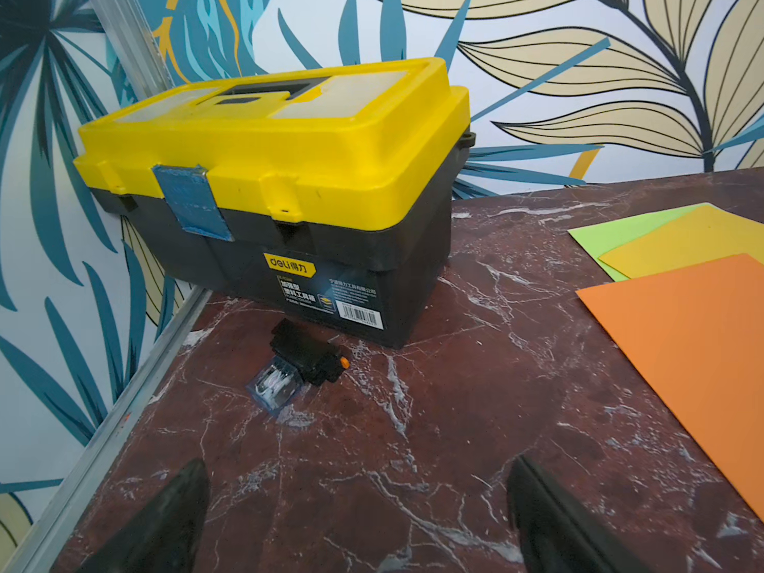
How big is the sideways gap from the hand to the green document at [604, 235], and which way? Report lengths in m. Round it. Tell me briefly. 0.25 meters to the right, approximately.
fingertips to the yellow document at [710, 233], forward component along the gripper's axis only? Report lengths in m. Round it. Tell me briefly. About 0.25 meters.
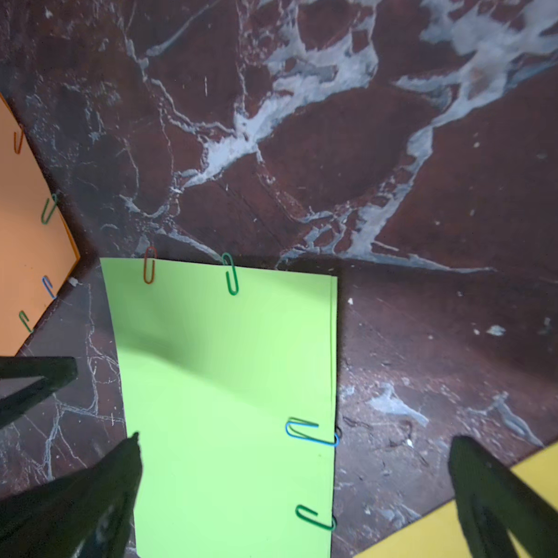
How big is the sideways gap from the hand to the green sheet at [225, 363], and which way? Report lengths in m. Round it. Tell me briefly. 0.04 meters to the left, approximately.
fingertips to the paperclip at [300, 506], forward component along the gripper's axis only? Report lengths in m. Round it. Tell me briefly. About 0.04 meters.
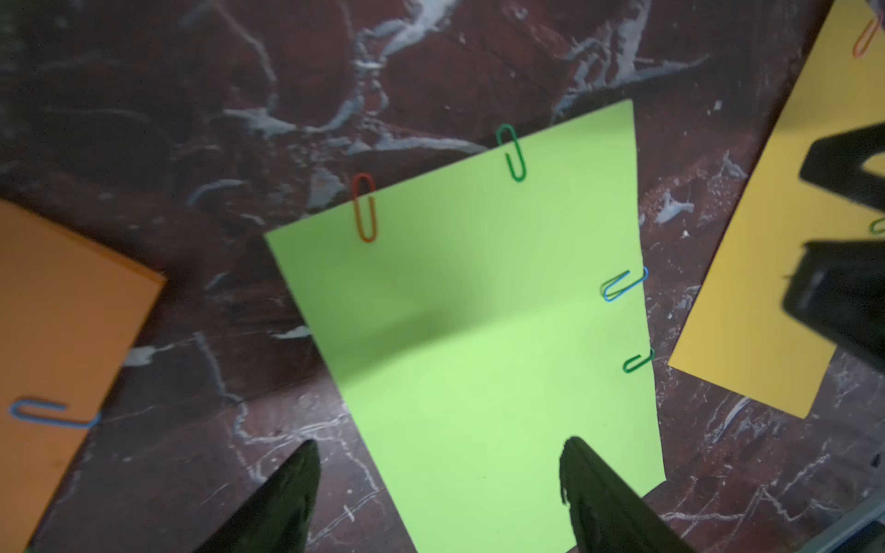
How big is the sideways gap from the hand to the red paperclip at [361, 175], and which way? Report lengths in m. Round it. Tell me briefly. 0.03 meters to the left, approximately.
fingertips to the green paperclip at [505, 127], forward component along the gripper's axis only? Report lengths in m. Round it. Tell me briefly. About 0.07 meters.
